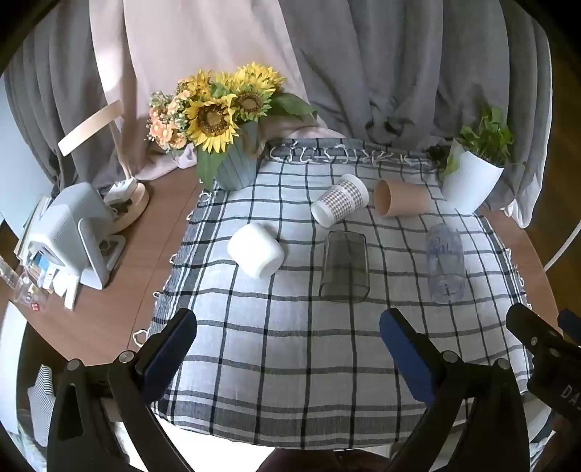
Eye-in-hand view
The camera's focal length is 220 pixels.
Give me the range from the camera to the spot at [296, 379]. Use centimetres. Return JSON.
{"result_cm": 24.6}
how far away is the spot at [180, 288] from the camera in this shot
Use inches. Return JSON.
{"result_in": 13.2}
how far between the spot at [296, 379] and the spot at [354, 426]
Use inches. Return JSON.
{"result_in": 4.0}
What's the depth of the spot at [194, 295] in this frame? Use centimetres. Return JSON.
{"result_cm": 32.8}
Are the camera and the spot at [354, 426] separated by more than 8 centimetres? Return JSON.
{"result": true}
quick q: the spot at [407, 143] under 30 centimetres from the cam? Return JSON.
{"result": false}
